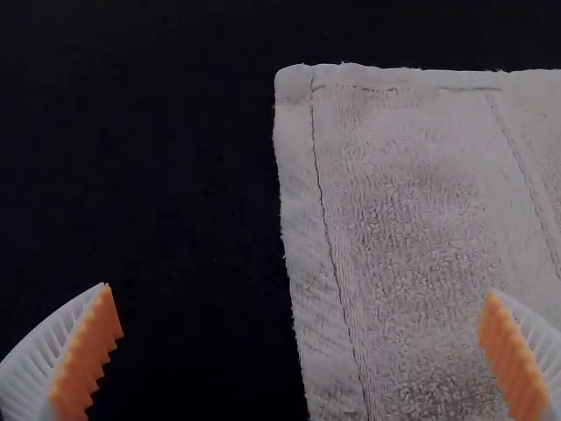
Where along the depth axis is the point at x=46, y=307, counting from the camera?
0.128 metres.
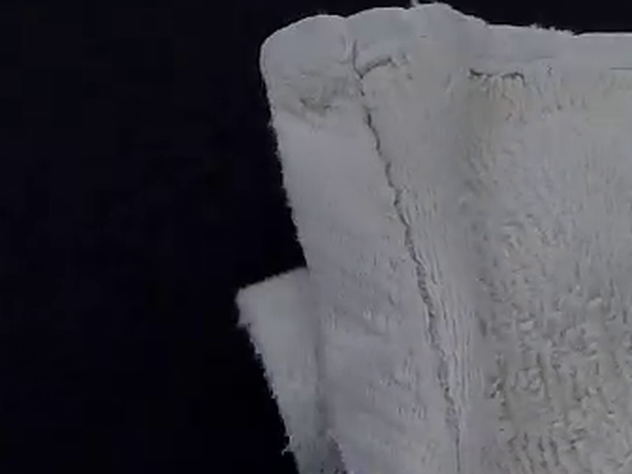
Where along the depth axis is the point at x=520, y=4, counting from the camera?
0.205 metres.
